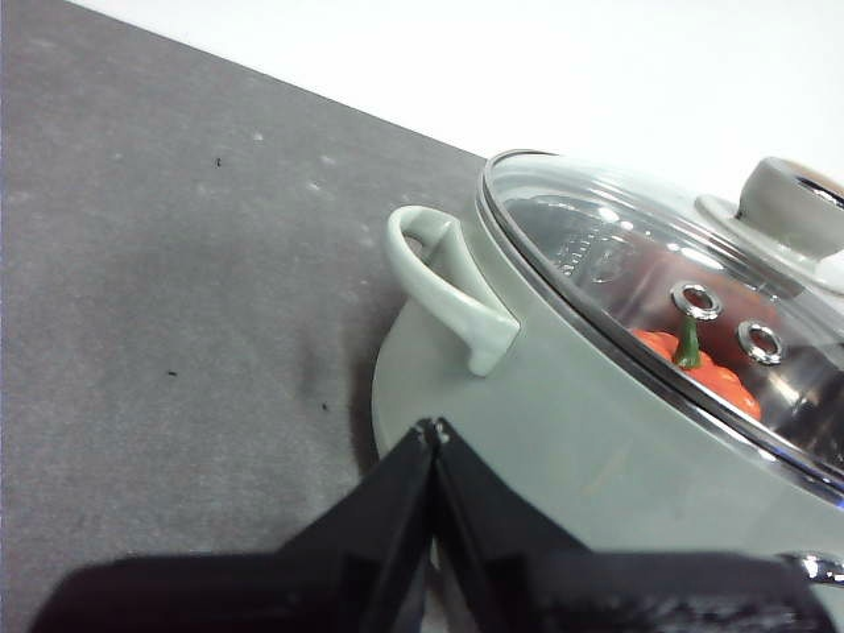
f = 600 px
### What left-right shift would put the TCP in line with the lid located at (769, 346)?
right: 16.6 centimeters

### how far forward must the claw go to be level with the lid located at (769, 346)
approximately 15.8 centimeters

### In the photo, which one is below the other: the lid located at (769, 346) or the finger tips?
the finger tips

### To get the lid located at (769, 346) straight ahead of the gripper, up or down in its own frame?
down

